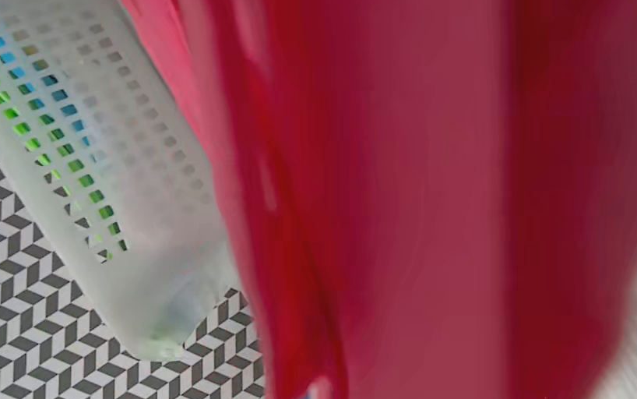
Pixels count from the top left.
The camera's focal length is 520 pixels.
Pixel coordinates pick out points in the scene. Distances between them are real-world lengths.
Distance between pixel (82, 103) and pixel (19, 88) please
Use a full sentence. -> Pixel (82, 103) and pixel (19, 88) are 1.5 inches apart.
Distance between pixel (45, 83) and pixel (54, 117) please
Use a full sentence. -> Pixel (45, 83) and pixel (54, 117) are 0.8 inches apart.
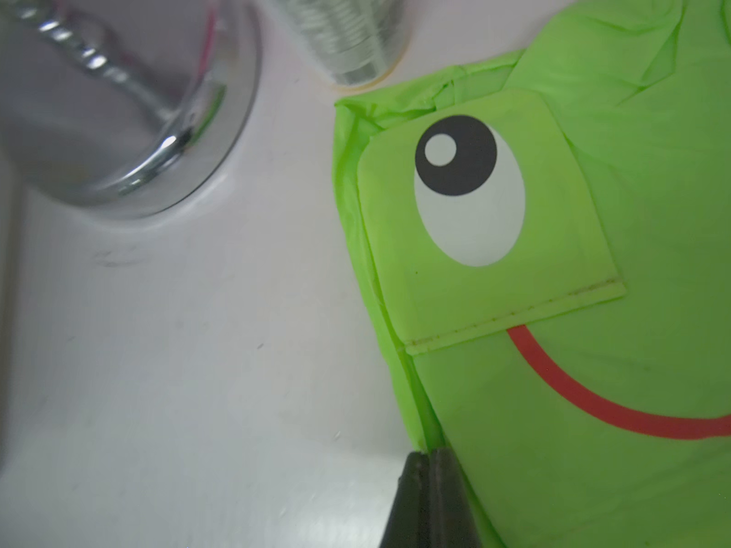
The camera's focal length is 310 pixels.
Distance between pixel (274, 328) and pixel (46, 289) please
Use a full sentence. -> Pixel (274, 328) and pixel (46, 289) are 5.7 inches apart.
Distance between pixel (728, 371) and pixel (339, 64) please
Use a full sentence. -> Pixel (728, 371) and pixel (339, 64) are 7.2 inches apart.
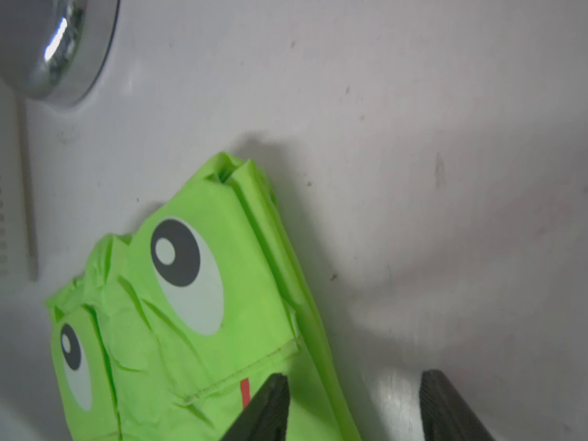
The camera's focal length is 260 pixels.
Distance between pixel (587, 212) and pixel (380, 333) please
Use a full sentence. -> Pixel (587, 212) and pixel (380, 333) are 3.0 inches apart.
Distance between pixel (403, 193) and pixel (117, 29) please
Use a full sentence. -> Pixel (403, 193) and pixel (117, 29) are 8.2 inches apart.
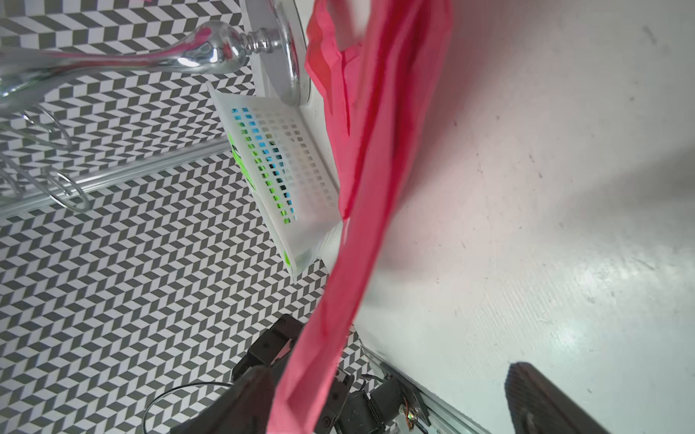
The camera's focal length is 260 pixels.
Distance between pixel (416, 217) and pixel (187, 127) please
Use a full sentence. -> Pixel (416, 217) and pixel (187, 127) are 29.6 inches apart.
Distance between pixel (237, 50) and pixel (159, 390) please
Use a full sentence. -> Pixel (237, 50) and pixel (159, 390) are 31.4 inches apart.
